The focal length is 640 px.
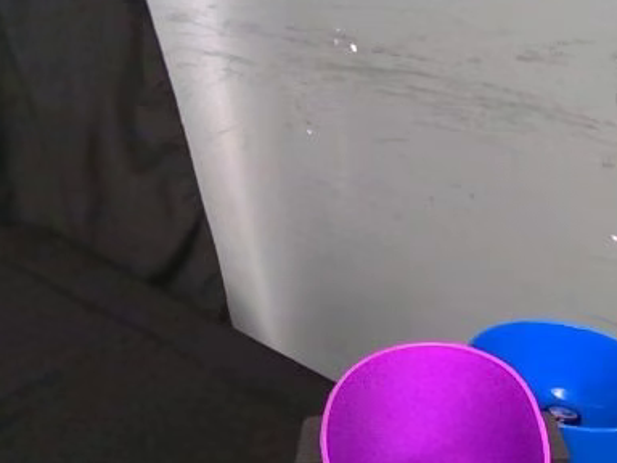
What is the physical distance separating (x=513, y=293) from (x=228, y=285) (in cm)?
53.7

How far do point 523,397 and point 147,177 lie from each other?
0.762 m

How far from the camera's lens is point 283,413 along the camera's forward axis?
1.480 feet

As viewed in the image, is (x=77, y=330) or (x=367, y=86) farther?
(x=367, y=86)

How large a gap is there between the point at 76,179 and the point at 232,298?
348 mm

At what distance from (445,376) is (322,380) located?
326 mm

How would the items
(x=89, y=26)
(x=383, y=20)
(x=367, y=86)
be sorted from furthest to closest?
(x=89, y=26), (x=367, y=86), (x=383, y=20)

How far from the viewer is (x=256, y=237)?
3.294ft

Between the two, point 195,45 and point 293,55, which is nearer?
point 293,55

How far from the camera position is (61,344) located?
1.826 feet

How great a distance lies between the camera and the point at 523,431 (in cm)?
14.9

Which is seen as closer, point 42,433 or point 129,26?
point 42,433

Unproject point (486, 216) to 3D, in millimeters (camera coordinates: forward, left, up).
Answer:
(654, -188, 16)

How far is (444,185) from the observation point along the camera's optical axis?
0.682 metres

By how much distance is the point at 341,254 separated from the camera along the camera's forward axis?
0.864 m

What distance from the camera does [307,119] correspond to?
0.810 m

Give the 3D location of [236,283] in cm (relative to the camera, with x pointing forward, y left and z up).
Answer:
(106.6, 11.5, -8.7)

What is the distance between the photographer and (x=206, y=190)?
0.983 metres

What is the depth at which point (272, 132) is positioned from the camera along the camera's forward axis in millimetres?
873

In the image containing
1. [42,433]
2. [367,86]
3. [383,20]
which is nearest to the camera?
[42,433]

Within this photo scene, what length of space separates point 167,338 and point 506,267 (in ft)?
1.151

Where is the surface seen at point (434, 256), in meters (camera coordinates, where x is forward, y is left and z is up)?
(0.732, -0.149, -0.029)

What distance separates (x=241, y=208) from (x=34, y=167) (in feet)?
0.982
